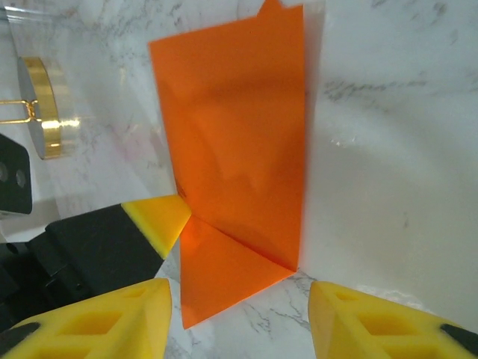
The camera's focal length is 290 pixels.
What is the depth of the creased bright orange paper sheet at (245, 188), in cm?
13.3
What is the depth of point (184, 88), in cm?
14.9
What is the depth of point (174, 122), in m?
0.165
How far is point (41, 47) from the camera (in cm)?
39.8
